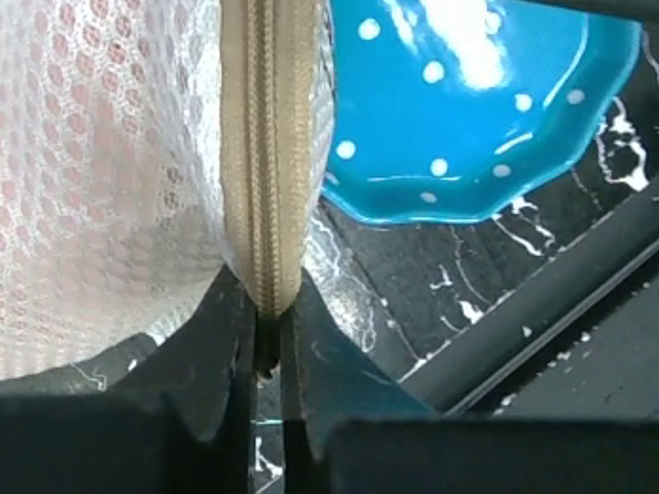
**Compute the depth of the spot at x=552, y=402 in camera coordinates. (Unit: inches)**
14.7 in

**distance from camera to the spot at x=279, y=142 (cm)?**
10.6 cm

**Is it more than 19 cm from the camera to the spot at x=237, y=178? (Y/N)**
N

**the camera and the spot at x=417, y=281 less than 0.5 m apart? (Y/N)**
Y

